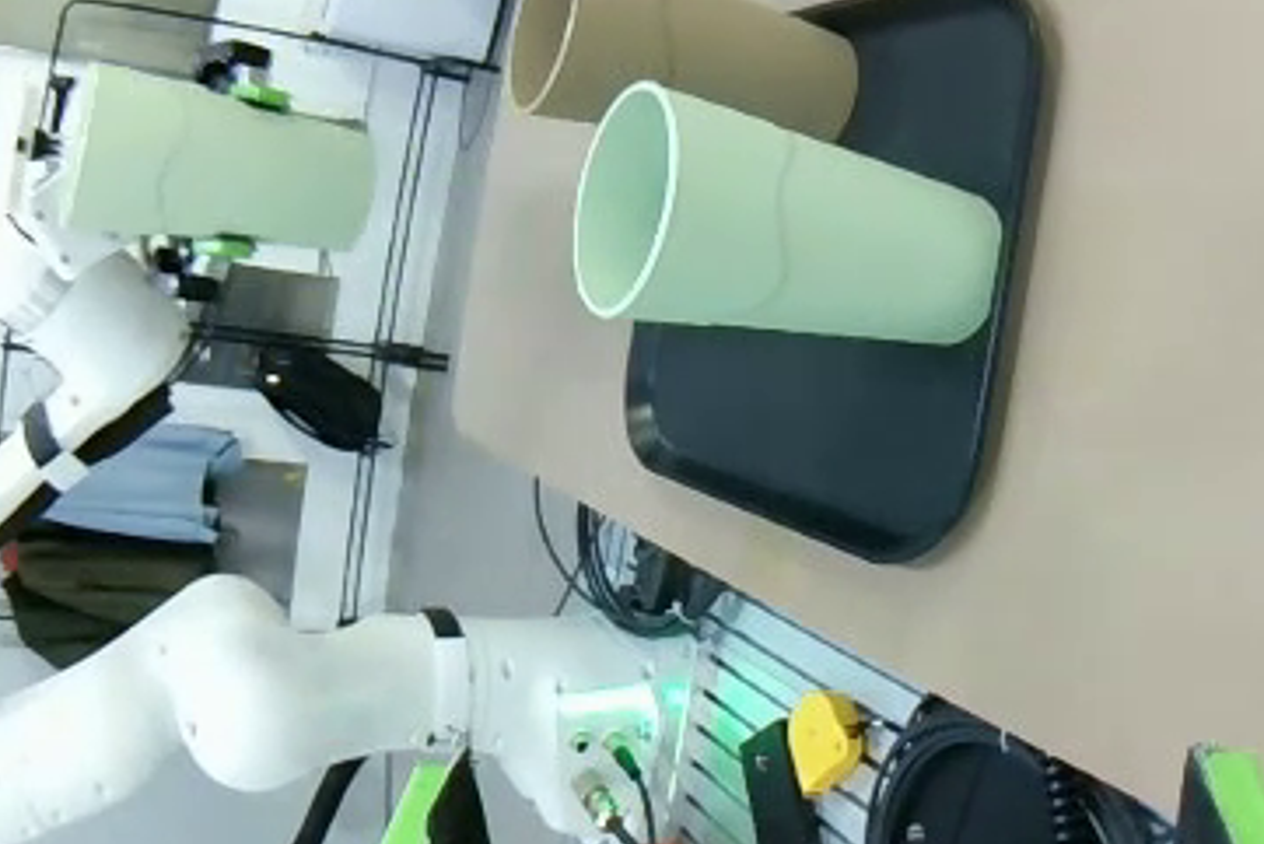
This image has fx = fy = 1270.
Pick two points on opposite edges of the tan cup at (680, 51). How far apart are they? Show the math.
Actual size ≈ 17.1 cm
Opposite edges: (515, 18), (855, 86)
Size in the image = √((855 - 515)² + (86 - 18)²) = 347 px
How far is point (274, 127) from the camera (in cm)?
62.0
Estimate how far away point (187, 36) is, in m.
3.636
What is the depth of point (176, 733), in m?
0.849
